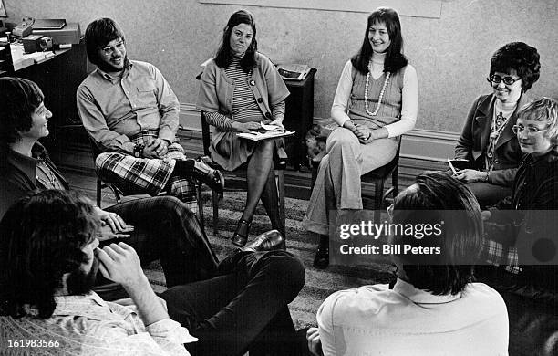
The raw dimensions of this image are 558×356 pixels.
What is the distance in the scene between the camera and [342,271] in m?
2.25

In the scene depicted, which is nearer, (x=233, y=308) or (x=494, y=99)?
(x=233, y=308)

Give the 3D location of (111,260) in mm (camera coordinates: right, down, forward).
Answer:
(-314, 155, 1142)

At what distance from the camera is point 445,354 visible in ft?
3.34

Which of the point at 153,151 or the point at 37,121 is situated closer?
the point at 37,121

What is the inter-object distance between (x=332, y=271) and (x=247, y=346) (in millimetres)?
987

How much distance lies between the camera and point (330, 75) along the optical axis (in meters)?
3.29

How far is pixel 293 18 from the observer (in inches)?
128

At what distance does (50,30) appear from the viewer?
124 inches

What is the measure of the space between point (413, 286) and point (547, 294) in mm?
871

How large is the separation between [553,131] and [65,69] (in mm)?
2390

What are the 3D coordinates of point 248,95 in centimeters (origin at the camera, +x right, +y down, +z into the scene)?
(-13, -36, 263)

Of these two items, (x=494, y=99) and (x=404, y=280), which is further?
(x=494, y=99)

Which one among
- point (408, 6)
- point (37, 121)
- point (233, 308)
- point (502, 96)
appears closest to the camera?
point (233, 308)

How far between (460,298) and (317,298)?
3.40ft

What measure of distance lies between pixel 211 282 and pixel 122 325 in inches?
15.5

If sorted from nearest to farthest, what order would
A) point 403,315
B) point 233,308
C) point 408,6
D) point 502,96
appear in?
point 403,315
point 233,308
point 502,96
point 408,6

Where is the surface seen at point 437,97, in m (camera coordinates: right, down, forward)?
(0.81, -0.41, 3.12)

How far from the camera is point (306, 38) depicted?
10.7 ft

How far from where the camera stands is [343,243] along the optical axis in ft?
8.54

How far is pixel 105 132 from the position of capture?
7.70 ft

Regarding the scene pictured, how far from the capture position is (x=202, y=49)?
3.40 metres

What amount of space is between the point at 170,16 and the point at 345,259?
1.79 meters
